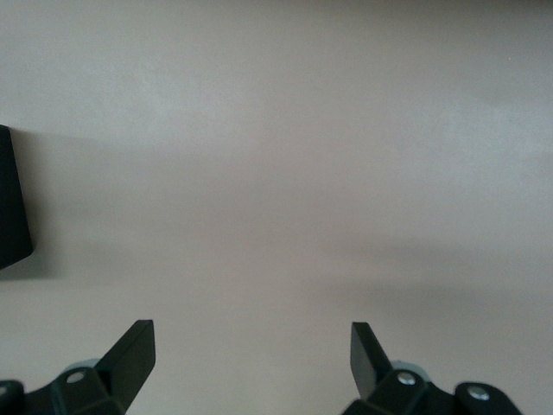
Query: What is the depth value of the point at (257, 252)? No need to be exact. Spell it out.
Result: five hundred sixty-four millimetres
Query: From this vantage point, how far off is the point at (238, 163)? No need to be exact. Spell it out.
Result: five hundred forty-four millimetres
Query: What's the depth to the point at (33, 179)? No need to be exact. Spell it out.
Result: five hundred fifty-eight millimetres
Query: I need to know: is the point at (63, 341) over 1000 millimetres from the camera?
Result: no
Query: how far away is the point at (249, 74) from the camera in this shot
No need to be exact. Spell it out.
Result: five hundred twenty-four millimetres
